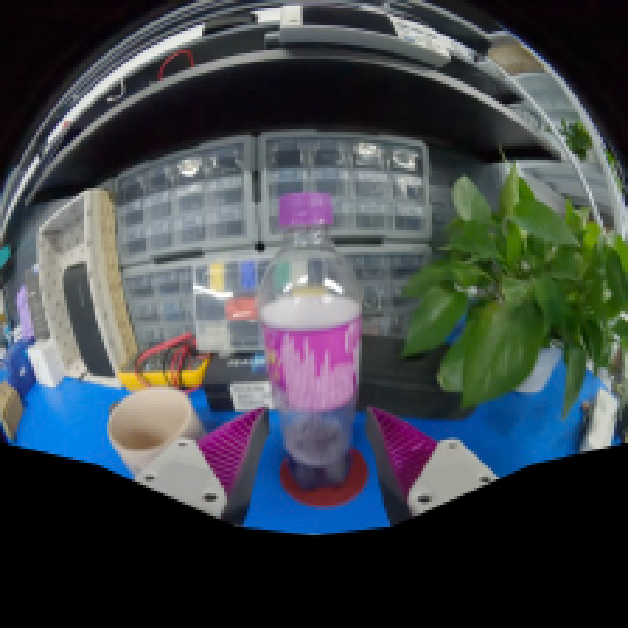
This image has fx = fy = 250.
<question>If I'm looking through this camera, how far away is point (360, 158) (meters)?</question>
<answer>0.318 m</answer>
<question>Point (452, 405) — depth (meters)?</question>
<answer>0.240 m</answer>
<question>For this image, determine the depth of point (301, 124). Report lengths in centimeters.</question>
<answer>40.8 cm</answer>
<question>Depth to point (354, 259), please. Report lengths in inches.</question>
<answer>14.8 in</answer>
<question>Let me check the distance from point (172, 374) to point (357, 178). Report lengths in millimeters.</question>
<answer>404 mm</answer>
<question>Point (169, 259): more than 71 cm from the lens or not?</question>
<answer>no</answer>
